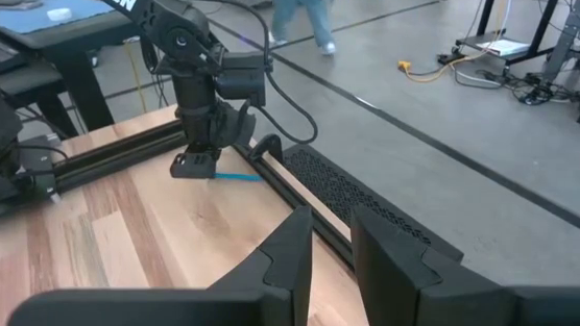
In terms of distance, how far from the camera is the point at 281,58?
3203mm

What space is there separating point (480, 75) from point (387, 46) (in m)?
0.951

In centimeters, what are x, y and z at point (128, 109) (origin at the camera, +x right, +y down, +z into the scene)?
(-122.0, -40.3, 258.3)

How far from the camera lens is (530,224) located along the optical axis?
1.568 meters

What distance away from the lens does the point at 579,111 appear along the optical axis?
7.431ft

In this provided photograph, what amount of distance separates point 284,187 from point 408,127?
186.2 centimetres

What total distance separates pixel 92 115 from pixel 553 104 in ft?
9.294

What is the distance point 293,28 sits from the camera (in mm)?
3816

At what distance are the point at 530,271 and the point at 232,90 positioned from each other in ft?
4.993

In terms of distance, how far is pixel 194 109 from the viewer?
49.6cm

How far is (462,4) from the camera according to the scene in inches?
166.19

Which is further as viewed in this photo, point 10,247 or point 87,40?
point 87,40

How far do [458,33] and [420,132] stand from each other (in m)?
1.977

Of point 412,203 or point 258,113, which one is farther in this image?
point 258,113

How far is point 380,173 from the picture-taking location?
74.64 inches

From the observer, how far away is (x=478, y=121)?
7.342ft

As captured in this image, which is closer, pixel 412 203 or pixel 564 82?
pixel 412 203

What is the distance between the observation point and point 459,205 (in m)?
1.681

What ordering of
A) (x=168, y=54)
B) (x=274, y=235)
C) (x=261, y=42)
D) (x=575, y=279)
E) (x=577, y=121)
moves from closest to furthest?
(x=274, y=235)
(x=168, y=54)
(x=575, y=279)
(x=577, y=121)
(x=261, y=42)

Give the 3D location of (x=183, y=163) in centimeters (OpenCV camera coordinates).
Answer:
(-15.9, 0.0, 51.0)

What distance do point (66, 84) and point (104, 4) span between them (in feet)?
0.954

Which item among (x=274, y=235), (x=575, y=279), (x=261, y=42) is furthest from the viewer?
(x=261, y=42)

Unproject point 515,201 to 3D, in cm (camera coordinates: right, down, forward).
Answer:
(114.4, 19.6, 168.0)
